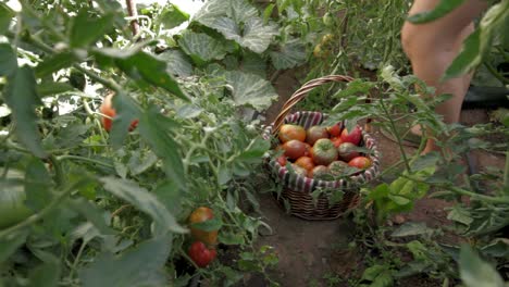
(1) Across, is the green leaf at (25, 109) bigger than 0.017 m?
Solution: yep
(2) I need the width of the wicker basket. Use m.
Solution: 0.28 m
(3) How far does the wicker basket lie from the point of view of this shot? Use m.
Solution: 2.04 m
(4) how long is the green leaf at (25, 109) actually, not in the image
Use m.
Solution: 0.12 m
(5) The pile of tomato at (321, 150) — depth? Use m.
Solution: 2.17 m
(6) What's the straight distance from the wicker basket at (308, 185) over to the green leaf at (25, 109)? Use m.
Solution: 1.07 m
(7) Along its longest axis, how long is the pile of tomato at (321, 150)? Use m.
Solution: 0.25 m
